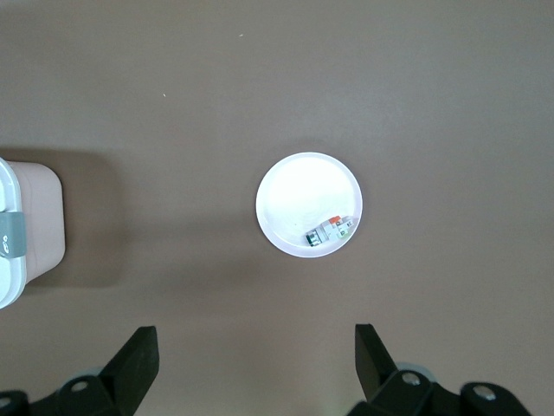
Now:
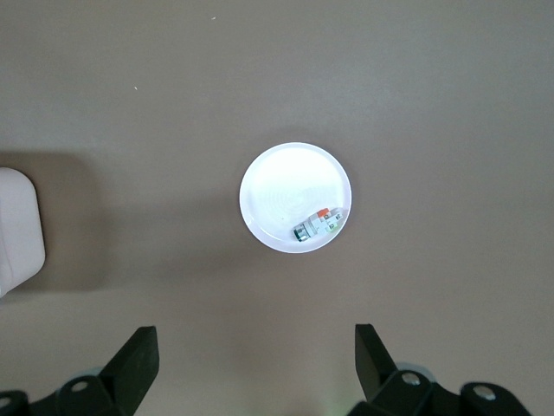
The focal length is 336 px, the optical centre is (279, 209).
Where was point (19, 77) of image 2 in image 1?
[56, 81]
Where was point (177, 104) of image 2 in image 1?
[202, 112]
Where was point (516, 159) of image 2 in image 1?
[518, 177]
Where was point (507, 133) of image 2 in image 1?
[510, 152]
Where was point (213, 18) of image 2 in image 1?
[240, 35]
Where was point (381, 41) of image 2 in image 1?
[395, 62]
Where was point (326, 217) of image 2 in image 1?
[338, 223]
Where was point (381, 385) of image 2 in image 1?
on the gripper
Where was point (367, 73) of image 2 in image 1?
[381, 91]
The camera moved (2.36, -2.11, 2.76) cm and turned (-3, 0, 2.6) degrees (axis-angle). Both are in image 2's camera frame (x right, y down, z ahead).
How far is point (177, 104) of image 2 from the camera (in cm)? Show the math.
Same point in image 1: (202, 112)
Lens distortion: small
With the camera's turn undone = (202, 112) rotated by (3, 0, -2.6) degrees = (196, 96)
Shift in x = 196 − 177 = 19 px
Pixels from centre = 196 − 279 = -83 px
Depth = (focal length × move right − pixels from centre × move ahead) / shift = (336 × 2.36 − (-83) × 2.76) / 19 = (792.96 − (-229.08)) / 19 = 1022.04 / 19 = 53.8 cm
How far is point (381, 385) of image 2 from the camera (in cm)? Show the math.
Same point in image 1: it moves with the camera, so can't triangulate
Estimated depth ≈ 11.3 cm
